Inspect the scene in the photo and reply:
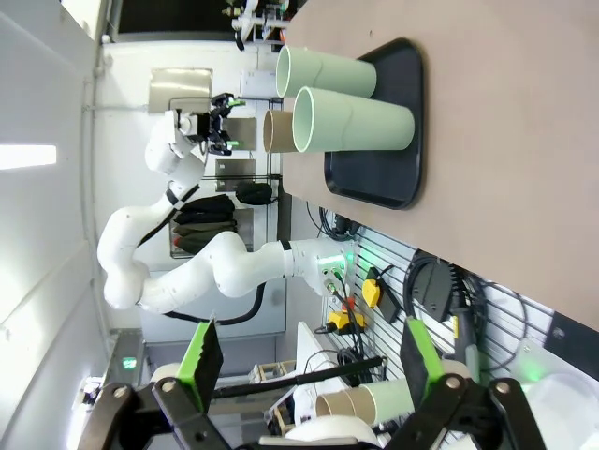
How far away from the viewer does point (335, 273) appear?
981mm

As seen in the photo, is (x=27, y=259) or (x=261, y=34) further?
(x=261, y=34)

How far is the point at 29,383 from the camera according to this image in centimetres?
174.0

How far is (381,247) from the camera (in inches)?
32.75

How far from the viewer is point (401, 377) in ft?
2.454

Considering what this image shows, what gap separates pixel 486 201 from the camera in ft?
1.113

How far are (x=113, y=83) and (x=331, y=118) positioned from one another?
4.400 m

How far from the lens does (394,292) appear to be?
30.76 inches

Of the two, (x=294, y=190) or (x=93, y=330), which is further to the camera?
(x=93, y=330)

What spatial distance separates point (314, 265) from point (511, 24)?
80.6cm

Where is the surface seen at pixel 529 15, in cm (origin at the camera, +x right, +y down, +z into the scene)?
(23.2, -22.1, 23.5)

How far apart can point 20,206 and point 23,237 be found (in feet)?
0.817

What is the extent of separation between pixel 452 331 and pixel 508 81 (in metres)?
0.463

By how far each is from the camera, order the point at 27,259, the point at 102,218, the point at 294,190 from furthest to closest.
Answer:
the point at 102,218 → the point at 27,259 → the point at 294,190

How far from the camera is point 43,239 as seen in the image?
245.1 cm

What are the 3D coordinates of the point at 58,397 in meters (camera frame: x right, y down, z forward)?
(-2.184, 1.472, 2.252)

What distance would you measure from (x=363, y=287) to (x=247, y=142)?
3.761 metres

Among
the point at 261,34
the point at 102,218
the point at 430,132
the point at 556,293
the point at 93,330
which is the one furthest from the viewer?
the point at 102,218

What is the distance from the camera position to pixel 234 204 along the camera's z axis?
431.6 cm

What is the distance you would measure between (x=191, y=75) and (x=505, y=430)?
456.4cm

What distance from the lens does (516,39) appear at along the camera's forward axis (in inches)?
10.30

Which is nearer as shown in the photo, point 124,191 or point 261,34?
point 261,34

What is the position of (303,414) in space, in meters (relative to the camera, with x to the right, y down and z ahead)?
(0.013, 0.726, 1.234)
